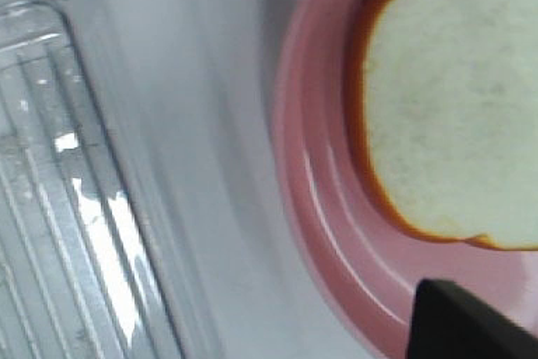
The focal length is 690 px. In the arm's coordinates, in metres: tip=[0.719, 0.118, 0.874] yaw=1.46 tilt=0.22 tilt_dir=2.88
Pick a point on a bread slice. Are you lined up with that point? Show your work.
Bread slice: pixel (496, 69)
Where the gripper would land: (173, 178)
Gap right in the image ≈ 0.109 m
Gap up in the image ≈ 0.044 m
Image right, in the arm's axes = (cos(yaw), sin(yaw)) = (cos(1.46), sin(1.46)) = (0.111, 0.994)
Image up, in the arm's axes = (-sin(yaw), cos(yaw)) = (-0.994, 0.111)
Move = gap right · image right + gap up · image up = 0.109 · (0.111, 0.994) + 0.044 · (-0.994, 0.111) = (-0.032, 0.113) m
Target = tip + move = (0.719, 0.118) + (-0.032, 0.113) = (0.687, 0.231) m
Distance to move = √((-0.032)² + 0.113²) = 0.117 m
Lined up (within 0.02 m)? 0.117 ≥ 0.02, so no
